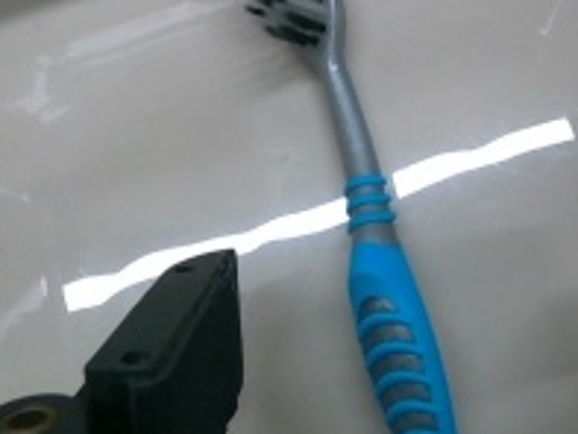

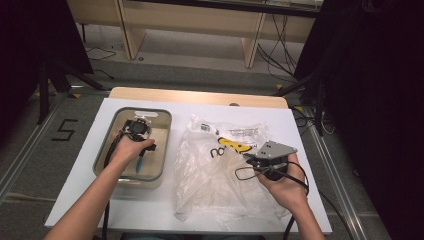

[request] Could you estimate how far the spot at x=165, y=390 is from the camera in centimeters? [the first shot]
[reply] 6.4
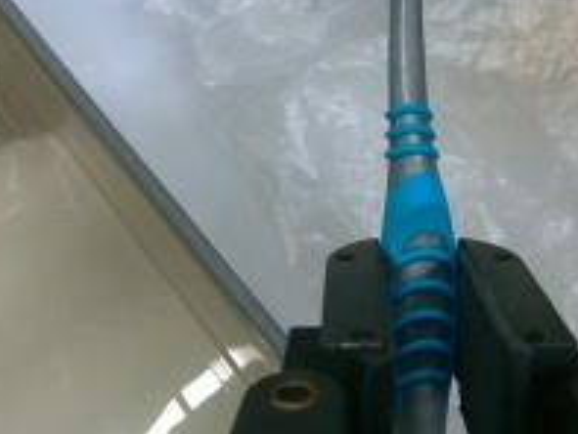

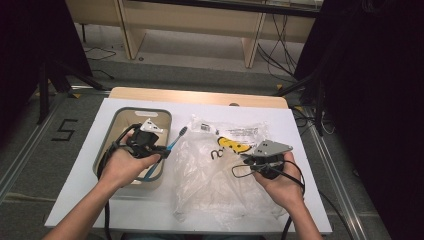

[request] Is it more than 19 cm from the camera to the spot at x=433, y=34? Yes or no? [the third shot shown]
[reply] yes
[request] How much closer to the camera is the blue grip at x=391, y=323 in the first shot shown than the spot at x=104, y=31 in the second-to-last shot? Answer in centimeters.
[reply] 22.1
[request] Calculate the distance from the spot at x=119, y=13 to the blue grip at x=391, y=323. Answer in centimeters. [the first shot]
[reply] 8.7
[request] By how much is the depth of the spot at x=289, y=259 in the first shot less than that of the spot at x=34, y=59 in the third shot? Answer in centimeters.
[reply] 9.2
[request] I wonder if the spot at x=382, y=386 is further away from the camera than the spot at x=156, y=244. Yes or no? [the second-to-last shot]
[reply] no
